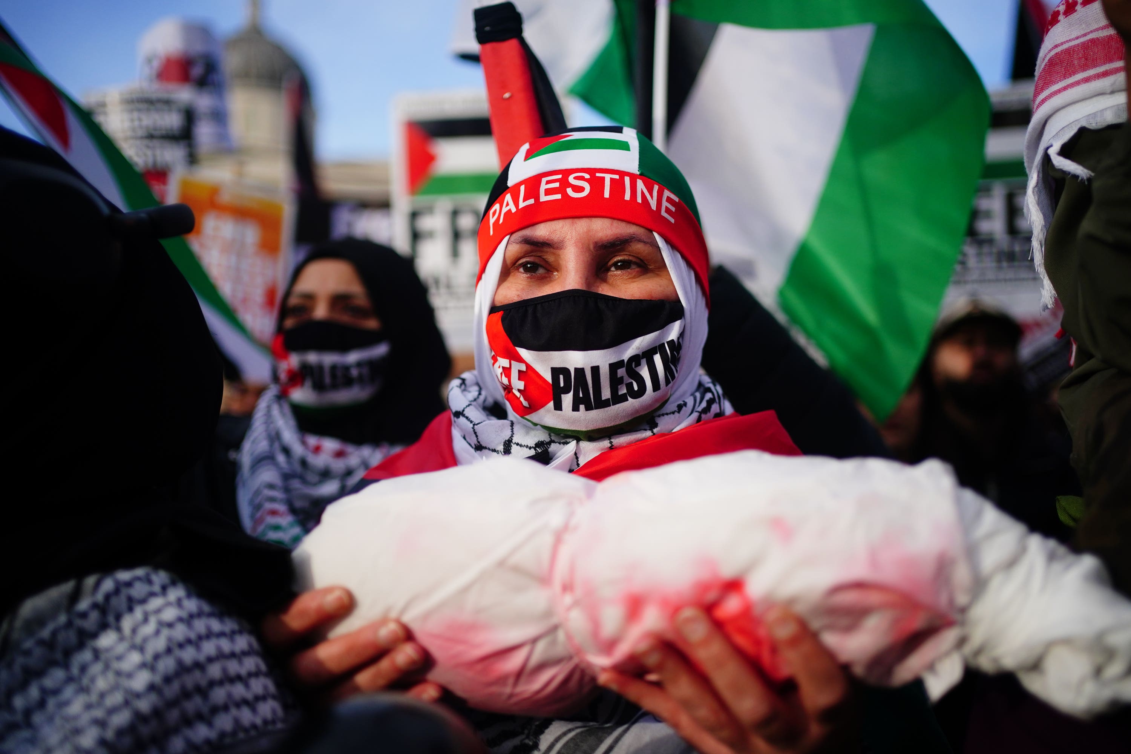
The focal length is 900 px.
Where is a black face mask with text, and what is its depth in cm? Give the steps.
Position in the image: (586, 359)
Endpoints: (491, 361), (679, 356)
Apparent size = √((679 − 491)² + (361 − 356)²) = 188 px
Physical size ≈ 14.2 cm
Distance from the camera = focal length × physical size / apparent size = 900 × 14.2 / 188 = 68.0 cm
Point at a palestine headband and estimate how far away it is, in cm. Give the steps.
Position in the image: (594, 191)
Endpoints: (497, 182), (693, 200)
Apparent size = √((693 − 497)² + (200 − 182)²) = 197 px
Physical size ≈ 16.3 cm
Distance from the camera = focal length × physical size / apparent size = 900 × 16.3 / 197 = 74.5 cm
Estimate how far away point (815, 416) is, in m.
0.911
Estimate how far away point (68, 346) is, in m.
0.501
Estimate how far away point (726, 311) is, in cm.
91.5
